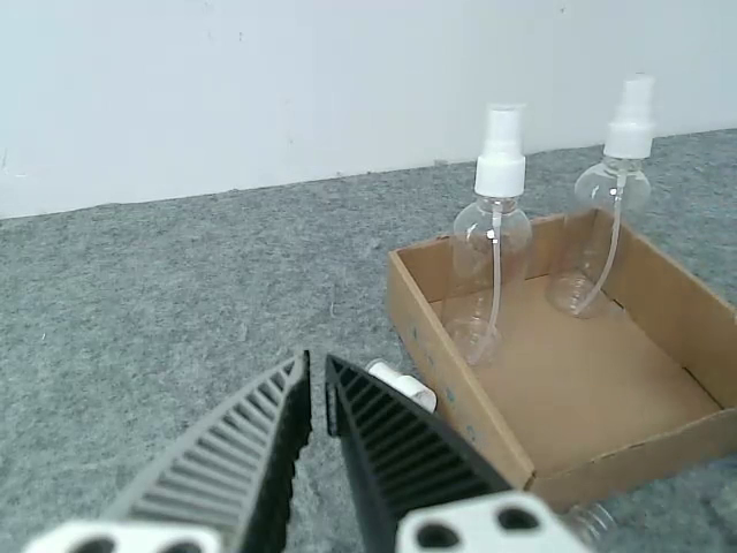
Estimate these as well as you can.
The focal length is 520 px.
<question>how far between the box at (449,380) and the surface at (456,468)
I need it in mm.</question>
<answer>232 mm</answer>
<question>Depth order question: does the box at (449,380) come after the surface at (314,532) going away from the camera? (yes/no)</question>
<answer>Yes</answer>
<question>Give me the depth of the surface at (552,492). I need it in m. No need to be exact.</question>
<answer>0.27 m</answer>
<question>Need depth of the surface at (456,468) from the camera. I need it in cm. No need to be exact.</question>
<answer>9 cm</answer>
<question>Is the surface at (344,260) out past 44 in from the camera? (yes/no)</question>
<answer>No</answer>
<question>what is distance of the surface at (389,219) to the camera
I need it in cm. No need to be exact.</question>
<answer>53 cm</answer>
